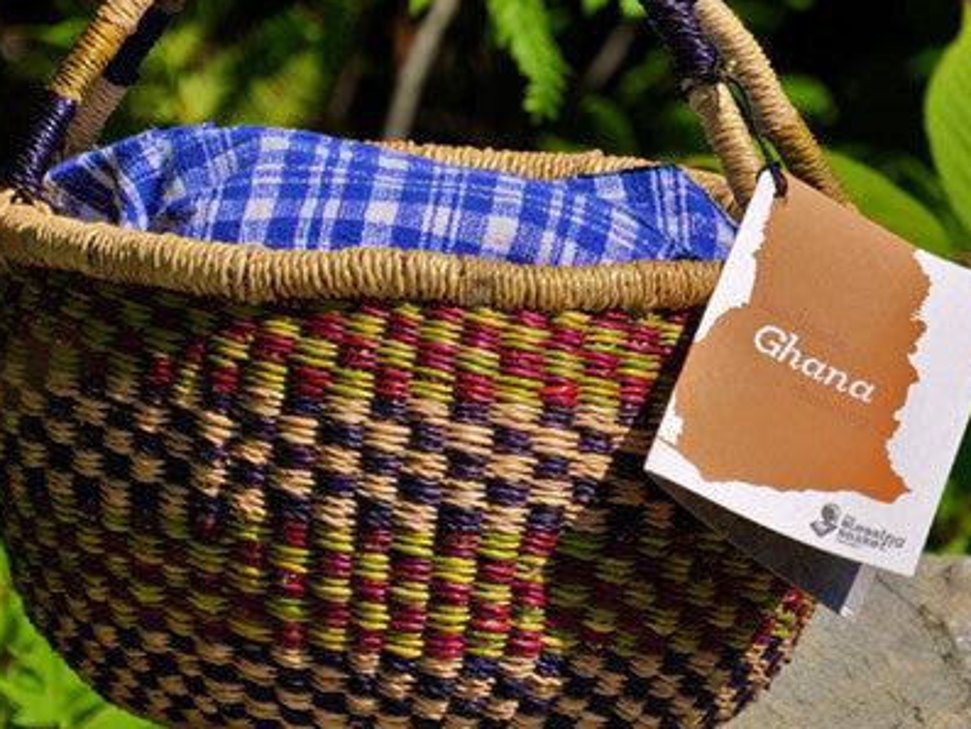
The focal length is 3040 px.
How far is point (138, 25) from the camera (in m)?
0.98
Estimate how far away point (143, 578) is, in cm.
90.6
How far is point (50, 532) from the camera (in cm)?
92.7
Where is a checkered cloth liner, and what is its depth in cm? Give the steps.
Position in the image: (385, 199)
Edges: (52, 174), (732, 228)
Apparent size = √((732 - 52)² + (228 - 174)²) = 682 px
Real size ≈ 20.8 cm
Distance from the camera = focal length · real size / apparent size = 3040 · 20.8 / 682 = 92.7 cm
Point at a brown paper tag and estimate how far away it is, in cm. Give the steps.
Position in the image: (827, 390)
Edges: (788, 576), (862, 218)
Apparent size = √((862 - 788)² + (576 - 218)²) = 366 px
Real size ≈ 10.3 cm
Distance from the camera = focal length · real size / apparent size = 3040 · 10.3 / 366 = 85.6 cm
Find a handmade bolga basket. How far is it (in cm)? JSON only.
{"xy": [372, 407], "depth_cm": 86.8}
